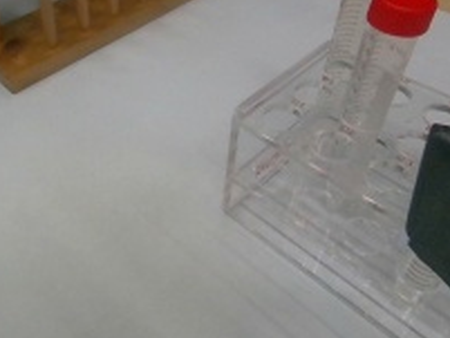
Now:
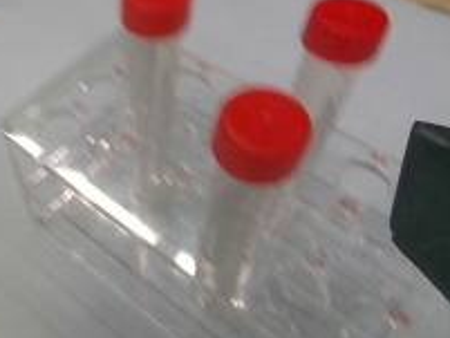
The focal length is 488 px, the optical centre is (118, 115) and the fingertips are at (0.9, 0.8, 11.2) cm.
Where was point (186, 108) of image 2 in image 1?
[390, 117]
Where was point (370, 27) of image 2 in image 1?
out of view
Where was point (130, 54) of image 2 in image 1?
[369, 53]
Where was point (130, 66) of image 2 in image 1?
[358, 66]
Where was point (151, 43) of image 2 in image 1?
[394, 43]
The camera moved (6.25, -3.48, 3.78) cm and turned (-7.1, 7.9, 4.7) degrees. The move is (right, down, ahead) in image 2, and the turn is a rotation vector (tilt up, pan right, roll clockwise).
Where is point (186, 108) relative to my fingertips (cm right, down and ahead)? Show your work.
Match in image 1: (390, 117)
Lens distortion: small
Without the rotation = (390, 117) rotated by (7.1, -7.9, -4.7) degrees = (307, 39)
Shift in x = 307 - 186 = 121 px
Pixels from centre = 307 - 118 = 189 px
Depth = (focal length × move right - pixels from centre × move ahead) / shift = (488 × 6.25 - 189 × 3.78) / 121 = (3050 - 714.42) / 121 = 2335.58 / 121 = 19.3 cm
Right of the camera = (x - centre x) × depth / focal length = (186 - 118) × 19.3 / 488 = 2.7 cm
Down from the camera = (y - centre y) × depth / focal length = (108 - 115) × 19.3 / 488 = -0.3 cm
Offset = (right, down, depth) - fingertips = (2.7, -0.3, 19.3) - (0.9, 0.8, 11.2) = (1.8, -1.1, 8.1) cm
If I closed now, would that point be between the fingertips? no
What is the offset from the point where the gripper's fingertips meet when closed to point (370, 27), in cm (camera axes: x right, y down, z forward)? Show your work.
Match in image 1: out of view, so can't triangulate
Depth ≈ 12.5 cm
Right of the camera = (x - centre x) × depth / focal length = (370 - 118) × 12.5 / 488 = 6.5 cm
Down from the camera = (y - centre y) × depth / focal length = (27 - 115) × 12.5 / 488 = -2.3 cm
Offset = (right, down, depth) - fingertips = (6.5, -2.3, 12.5) - (0.9, 0.8, 11.2) = (5.6, -3.1, 1.3) cm
If I closed now, would that point be between the fingertips? no
